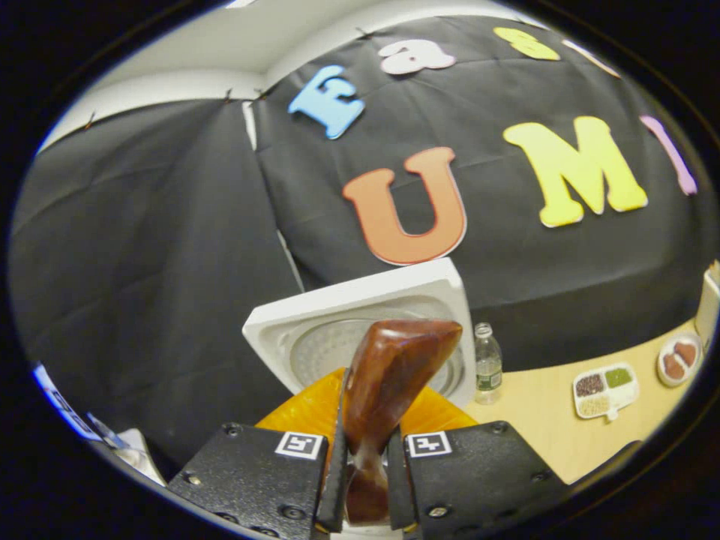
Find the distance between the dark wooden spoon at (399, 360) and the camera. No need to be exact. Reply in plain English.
The dark wooden spoon at (399, 360) is at a depth of 6 centimeters.
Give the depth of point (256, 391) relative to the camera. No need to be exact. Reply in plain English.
Looking through the camera, point (256, 391) is about 70 centimeters away.
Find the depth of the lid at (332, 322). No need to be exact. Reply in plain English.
The lid at (332, 322) has a depth from the camera of 22 centimeters.
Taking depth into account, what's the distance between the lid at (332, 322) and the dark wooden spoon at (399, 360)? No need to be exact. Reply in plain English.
The vector from the lid at (332, 322) to the dark wooden spoon at (399, 360) has a length of 17 centimeters.
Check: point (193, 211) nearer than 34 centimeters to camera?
no
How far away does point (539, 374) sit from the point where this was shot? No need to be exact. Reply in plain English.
Measured from the camera, point (539, 374) is 40 centimeters away.
